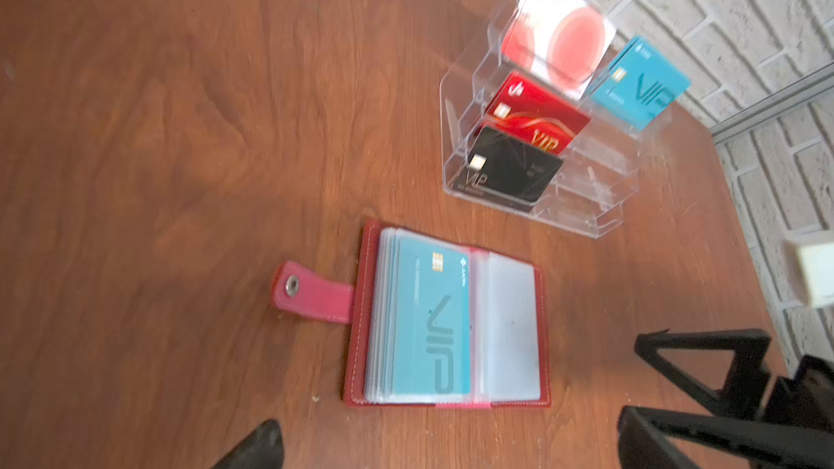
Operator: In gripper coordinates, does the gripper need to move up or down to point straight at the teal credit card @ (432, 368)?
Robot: down
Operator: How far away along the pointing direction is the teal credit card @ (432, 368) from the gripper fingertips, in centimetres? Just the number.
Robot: 8
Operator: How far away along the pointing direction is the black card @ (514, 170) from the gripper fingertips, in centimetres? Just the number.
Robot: 20
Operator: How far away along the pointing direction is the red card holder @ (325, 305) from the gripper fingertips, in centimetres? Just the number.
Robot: 9
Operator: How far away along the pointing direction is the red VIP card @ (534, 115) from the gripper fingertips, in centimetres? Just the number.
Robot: 21
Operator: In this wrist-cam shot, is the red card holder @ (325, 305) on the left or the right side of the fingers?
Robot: left
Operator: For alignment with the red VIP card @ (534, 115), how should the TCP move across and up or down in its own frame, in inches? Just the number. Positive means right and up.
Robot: (3, 2)
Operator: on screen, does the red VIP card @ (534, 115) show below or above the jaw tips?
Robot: above
